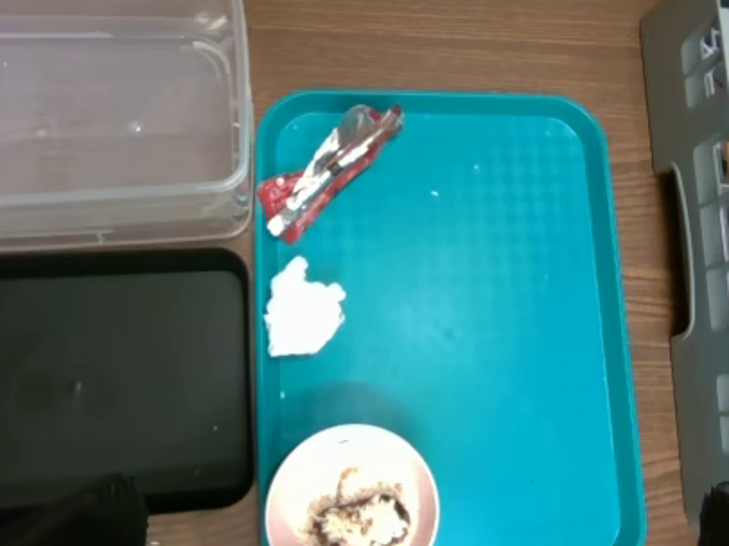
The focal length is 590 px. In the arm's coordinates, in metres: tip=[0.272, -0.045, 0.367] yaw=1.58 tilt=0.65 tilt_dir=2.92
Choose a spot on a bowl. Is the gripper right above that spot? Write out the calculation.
Bowl: at (349, 448)
Spot straight below the gripper: (341, 425)
Error right in the picture ≈ 0.008 m
Error up in the picture ≈ -0.017 m
Picture right, in the arm's axes = (cos(yaw), sin(yaw)) = (cos(1.58), sin(1.58)) = (-0.009, 1.000)
Picture up, in the arm's axes = (-sin(yaw), cos(yaw)) = (-1.000, -0.009)
Move = error right * picture right + error up * picture up = 0.008 * (-0.009, 1.000) + (-0.017) * (-1.000, -0.009) = (0.017, 0.008) m
Target = tip + move = (0.272, -0.045) + (0.017, 0.008) = (0.289, -0.037) m
Distance to move = sqrt(0.017^2 + 0.008^2) = 0.019 m
Lined up (within 0.02 m)? 0.019 < 0.02, so yes
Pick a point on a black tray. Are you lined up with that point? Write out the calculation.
Black tray: at (51, 367)
Spot straight below the gripper: (341, 425)
Error right in the picture ≈ -0.214 m
Error up in the picture ≈ 0.038 m
Picture right, in the arm's axes = (cos(yaw), sin(yaw)) = (cos(1.58), sin(1.58)) = (-0.009, 1.000)
Picture up, in the arm's axes = (-sin(yaw), cos(yaw)) = (-1.000, -0.009)
Move = error right * picture right + error up * picture up = -0.214 * (-0.009, 1.000) + 0.038 * (-1.000, -0.009) = (-0.036, -0.214) m
Target = tip + move = (0.272, -0.045) + (-0.036, -0.214) = (0.236, -0.259) m
Distance to move = sqrt((-0.036)^2 + (-0.214)^2) = 0.217 m
Lined up (within 0.02 m)? 0.217 >= 0.02, so no
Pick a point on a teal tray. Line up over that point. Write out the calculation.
Teal tray: at (473, 360)
Spot straight below the gripper: (341, 425)
Error right in the picture ≈ 0.108 m
Error up in the picture ≈ 0.052 m
Picture right, in the arm's axes = (cos(yaw), sin(yaw)) = (cos(1.58), sin(1.58)) = (-0.009, 1.000)
Picture up, in the arm's axes = (-sin(yaw), cos(yaw)) = (-1.000, -0.009)
Move = error right * picture right + error up * picture up = 0.108 * (-0.009, 1.000) + 0.052 * (-1.000, -0.009) = (-0.053, 0.108) m
Target = tip + move = (0.272, -0.045) + (-0.053, 0.108) = (0.219, 0.063) m
Distance to move = sqrt((-0.053)^2 + 0.108^2) = 0.120 m
Lined up before the move (within 0.02 m)? 0.120 >= 0.02, so no
